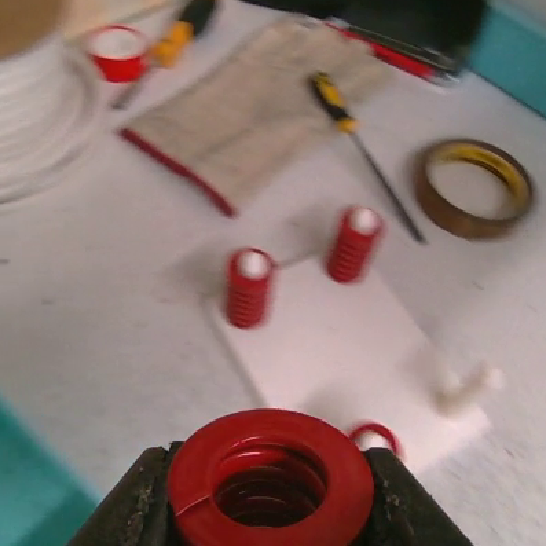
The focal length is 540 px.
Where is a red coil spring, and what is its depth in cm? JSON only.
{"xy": [271, 490], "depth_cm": 9.1}
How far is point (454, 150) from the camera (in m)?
0.465
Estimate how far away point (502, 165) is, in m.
0.461
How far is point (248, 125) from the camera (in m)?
0.448
